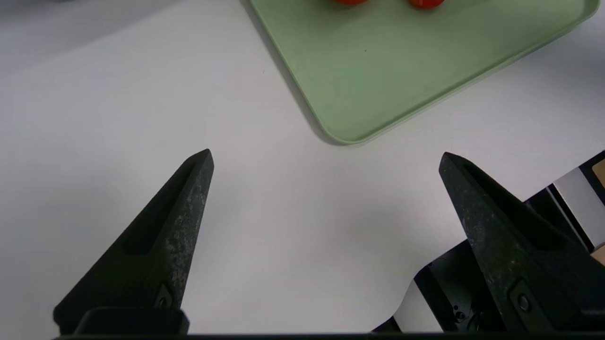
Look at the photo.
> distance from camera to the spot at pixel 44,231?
Roughly 278 millimeters from the viewpoint.
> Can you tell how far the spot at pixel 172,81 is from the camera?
I'd say 307 millimeters.
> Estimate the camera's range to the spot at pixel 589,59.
The depth is 360 millimeters.
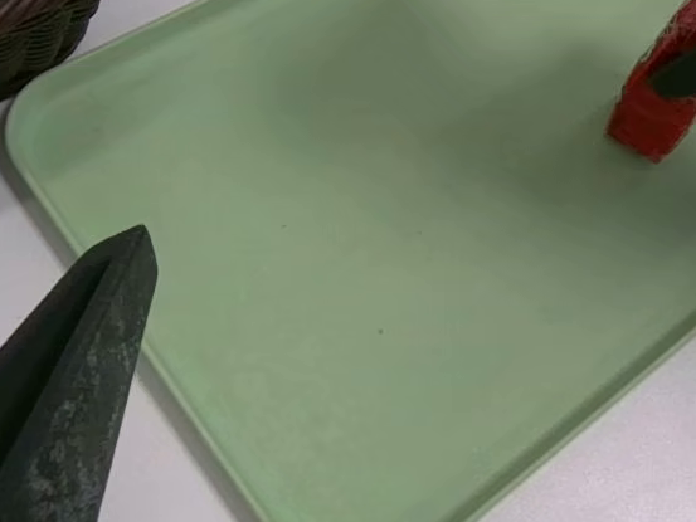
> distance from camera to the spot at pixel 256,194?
Roughly 373 millimeters from the viewpoint.
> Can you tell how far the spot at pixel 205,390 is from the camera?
I'd say 337 millimeters.
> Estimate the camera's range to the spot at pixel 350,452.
The depth is 334 millimeters.
